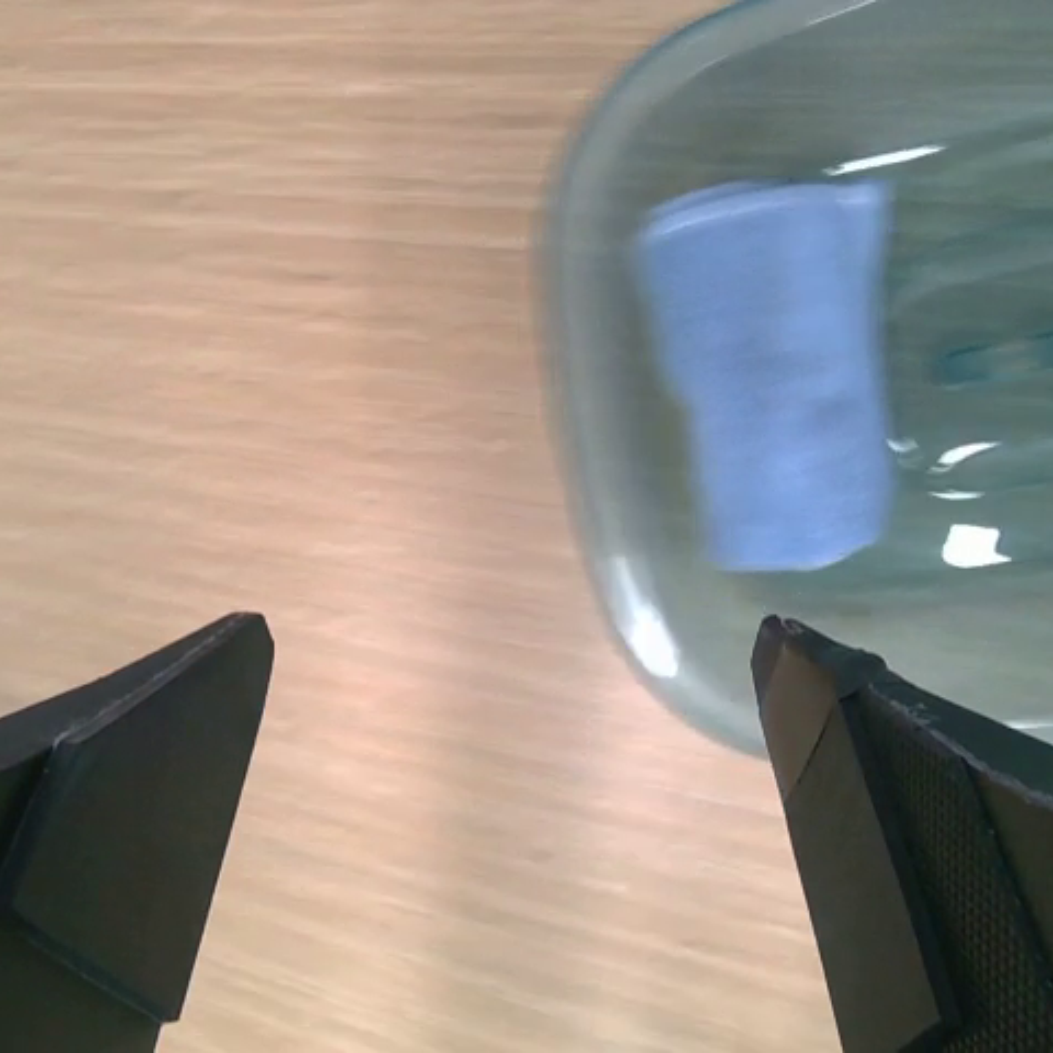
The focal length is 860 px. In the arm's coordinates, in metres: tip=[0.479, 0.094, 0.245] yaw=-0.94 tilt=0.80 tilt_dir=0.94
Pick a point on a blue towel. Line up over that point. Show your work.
Blue towel: at (762, 275)
Going straight down, the gripper lands at: (674, 507)
Gap right in the picture: about 0.034 m
Gap up in the picture: about 0.088 m
Picture right, in the arm's axes = (cos(yaw), sin(yaw)) = (cos(-0.94), sin(-0.94)) = (0.590, -0.808)
Picture up, in the arm's axes = (-sin(yaw), cos(yaw)) = (0.808, 0.590)
Move = gap right * picture right + gap up * picture up = 0.034 * (0.590, -0.808) + 0.088 * (0.808, 0.590) = (0.091, 0.024) m
New position = tip + move = (0.479, 0.094) + (0.091, 0.024) = (0.570, 0.118) m
Distance to move = sqrt(0.091^2 + 0.024^2) = 0.094 m
Already lined up (within 0.02 m)? 0.094 >= 0.02, so no
